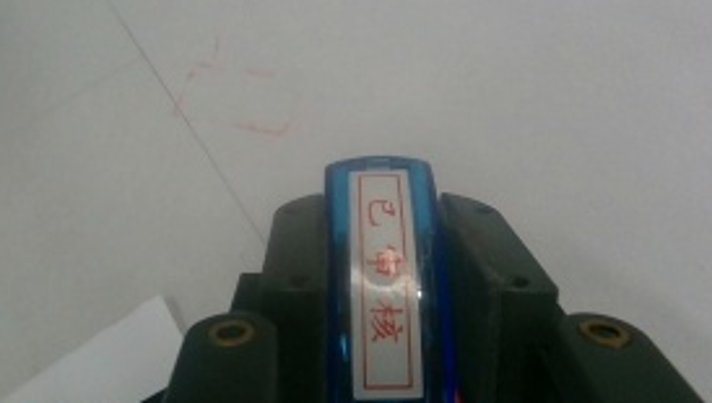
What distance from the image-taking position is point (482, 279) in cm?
7.7

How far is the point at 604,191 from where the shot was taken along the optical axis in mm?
163

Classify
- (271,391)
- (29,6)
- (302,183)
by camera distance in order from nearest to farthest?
(271,391)
(302,183)
(29,6)

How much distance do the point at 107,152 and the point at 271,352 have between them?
14.8 cm

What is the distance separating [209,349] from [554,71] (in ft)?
0.509

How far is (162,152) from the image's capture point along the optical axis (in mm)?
186

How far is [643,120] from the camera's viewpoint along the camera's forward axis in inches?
6.78

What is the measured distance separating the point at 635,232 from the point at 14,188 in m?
0.195

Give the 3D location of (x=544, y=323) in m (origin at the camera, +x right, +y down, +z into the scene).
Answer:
(0.024, 0.016, 0.074)

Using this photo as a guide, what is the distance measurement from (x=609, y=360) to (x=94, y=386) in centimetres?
13.6

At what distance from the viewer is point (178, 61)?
0.668ft

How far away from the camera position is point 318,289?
2.88 inches

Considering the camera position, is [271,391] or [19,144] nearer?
[271,391]

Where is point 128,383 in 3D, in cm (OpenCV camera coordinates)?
(-6.2, 5.0, 15.1)

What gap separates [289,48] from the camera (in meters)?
0.200

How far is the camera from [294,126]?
18.5 cm

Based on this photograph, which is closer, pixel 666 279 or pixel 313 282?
pixel 313 282
